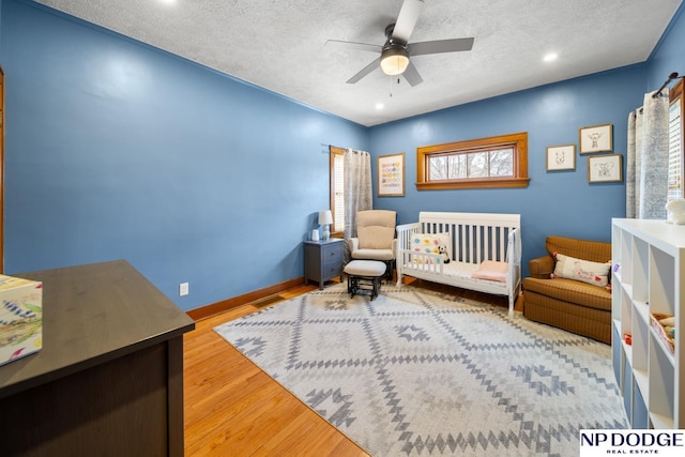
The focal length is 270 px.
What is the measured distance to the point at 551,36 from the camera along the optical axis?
2.24 metres

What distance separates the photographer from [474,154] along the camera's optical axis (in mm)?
3836

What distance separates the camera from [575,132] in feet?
9.88

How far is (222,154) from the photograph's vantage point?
9.62 ft

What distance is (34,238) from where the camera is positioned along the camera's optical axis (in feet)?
6.36

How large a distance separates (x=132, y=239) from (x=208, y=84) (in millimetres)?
1692

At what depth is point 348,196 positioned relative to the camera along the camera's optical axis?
4.40 m

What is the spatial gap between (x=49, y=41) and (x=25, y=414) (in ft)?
8.71

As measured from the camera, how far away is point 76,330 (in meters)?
0.70

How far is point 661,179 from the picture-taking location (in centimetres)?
212

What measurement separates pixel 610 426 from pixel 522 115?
10.4 feet

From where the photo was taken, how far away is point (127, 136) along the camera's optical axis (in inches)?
91.2

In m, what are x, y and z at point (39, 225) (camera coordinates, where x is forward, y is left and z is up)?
(1.95, 2.15, 0.02)

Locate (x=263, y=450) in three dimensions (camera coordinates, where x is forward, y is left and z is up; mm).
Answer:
(1337, 383, -1078)

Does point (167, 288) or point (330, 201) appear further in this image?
point (330, 201)

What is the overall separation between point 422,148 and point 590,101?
1916 millimetres

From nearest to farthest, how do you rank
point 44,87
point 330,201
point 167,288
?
point 44,87, point 167,288, point 330,201

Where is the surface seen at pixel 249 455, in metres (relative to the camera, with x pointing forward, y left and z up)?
(1.31, 0.44, -1.08)

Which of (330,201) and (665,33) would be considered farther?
(330,201)

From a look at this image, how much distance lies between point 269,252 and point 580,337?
10.5ft

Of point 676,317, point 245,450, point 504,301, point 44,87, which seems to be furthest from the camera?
point 504,301

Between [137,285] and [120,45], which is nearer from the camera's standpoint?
[137,285]

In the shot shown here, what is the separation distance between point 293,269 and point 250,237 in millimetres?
818
